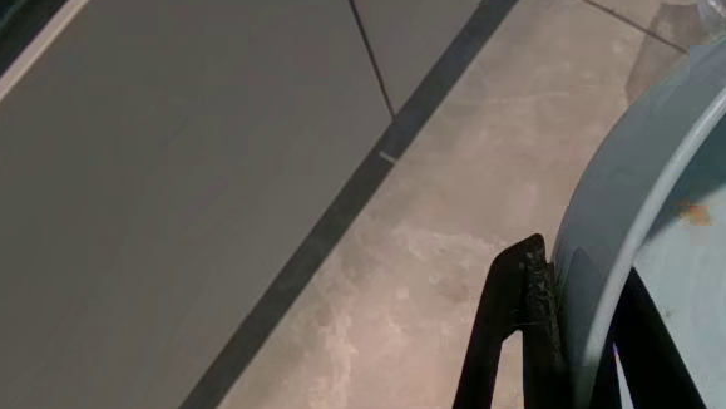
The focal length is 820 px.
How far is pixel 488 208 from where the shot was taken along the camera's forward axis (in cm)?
74.0

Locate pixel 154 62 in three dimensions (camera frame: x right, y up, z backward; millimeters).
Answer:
(-97, 66, -424)

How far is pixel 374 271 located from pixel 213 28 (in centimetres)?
33.8

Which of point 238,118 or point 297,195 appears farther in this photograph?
point 297,195

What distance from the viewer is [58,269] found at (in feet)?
1.441

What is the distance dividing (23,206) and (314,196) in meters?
0.255

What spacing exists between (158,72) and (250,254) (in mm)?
191

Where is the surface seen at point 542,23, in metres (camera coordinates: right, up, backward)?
(0.175, 0.174, -0.807)

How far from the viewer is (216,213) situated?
531mm

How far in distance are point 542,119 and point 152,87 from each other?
431 millimetres

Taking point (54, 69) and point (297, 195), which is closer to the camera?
point (54, 69)

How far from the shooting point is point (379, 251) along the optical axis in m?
0.745

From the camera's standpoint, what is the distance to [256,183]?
0.554 meters

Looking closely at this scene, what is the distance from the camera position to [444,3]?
648 mm

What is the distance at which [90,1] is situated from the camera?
0.376m

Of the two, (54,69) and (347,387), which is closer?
(54,69)

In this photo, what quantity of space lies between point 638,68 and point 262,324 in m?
0.423

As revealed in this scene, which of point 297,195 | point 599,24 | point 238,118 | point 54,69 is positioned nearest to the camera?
point 54,69

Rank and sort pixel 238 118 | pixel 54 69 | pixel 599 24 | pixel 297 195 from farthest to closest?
pixel 599 24 → pixel 297 195 → pixel 238 118 → pixel 54 69

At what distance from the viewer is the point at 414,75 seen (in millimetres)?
672

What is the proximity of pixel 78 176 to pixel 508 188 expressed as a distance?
1.375 feet

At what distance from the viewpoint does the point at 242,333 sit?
73.7 centimetres

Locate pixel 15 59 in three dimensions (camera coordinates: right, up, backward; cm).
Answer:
(-13.7, 5.6, -36.5)
